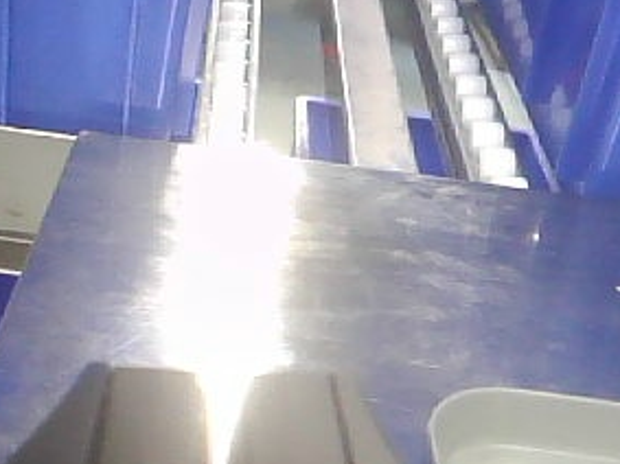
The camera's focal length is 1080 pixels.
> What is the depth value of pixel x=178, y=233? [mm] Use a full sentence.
The range from the camera to pixel x=178, y=233 is 477 mm.
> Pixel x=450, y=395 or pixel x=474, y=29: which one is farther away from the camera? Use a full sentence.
Of pixel x=450, y=395 and pixel x=474, y=29, the more distant from the viewpoint is pixel x=474, y=29.
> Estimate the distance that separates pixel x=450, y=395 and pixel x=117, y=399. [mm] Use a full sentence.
The direct distance between pixel x=450, y=395 and pixel x=117, y=399 works out to 307 mm.
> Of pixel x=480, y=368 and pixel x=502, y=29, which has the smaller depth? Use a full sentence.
Between pixel x=480, y=368 and pixel x=502, y=29, the lens is nearest to pixel x=480, y=368.
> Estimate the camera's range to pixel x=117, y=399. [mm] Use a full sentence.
The estimated depth of pixel x=117, y=399 from the camera is 111 mm.
